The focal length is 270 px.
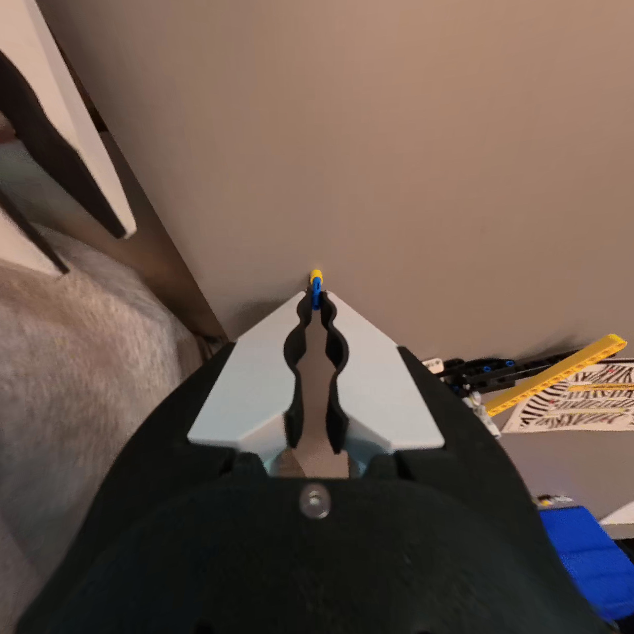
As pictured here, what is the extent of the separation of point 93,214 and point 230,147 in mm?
74

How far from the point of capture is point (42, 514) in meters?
0.141

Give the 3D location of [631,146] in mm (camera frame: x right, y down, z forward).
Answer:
(150, -81, 127)

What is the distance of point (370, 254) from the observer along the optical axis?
15.8cm

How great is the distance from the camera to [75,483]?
15.9 centimetres

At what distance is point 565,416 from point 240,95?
1.203 ft

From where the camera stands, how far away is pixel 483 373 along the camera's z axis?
200 mm

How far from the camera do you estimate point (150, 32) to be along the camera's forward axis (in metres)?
0.102

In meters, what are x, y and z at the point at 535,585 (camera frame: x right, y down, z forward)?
(0.033, 0.041, 0.041)

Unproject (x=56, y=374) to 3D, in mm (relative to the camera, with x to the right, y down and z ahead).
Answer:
(-156, 35, 160)

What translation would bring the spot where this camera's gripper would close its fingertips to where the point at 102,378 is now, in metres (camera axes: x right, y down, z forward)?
(-0.142, 0.055, 0.024)

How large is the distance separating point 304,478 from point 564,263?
0.655 ft

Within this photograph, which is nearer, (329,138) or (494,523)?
(494,523)

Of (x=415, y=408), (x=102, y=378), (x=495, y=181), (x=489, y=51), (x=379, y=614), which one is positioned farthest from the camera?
(x=102, y=378)

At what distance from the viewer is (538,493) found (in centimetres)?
37.5

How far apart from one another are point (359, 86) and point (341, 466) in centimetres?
34.7

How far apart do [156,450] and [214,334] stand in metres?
0.236

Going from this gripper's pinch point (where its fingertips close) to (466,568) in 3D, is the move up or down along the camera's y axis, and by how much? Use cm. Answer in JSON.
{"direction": "down", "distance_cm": 5.4}

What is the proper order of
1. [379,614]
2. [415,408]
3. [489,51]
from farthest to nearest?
1. [489,51]
2. [415,408]
3. [379,614]

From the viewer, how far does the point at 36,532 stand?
0.137 m

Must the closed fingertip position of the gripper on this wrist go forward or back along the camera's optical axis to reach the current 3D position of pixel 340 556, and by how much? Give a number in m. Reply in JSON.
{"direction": "back", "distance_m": 0.109}

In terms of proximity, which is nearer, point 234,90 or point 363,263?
point 234,90

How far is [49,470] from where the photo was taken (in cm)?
14.9

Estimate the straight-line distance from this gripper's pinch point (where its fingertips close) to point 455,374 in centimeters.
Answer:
13.8

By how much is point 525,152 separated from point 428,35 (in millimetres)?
69

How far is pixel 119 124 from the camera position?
119mm

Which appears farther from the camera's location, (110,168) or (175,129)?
(175,129)
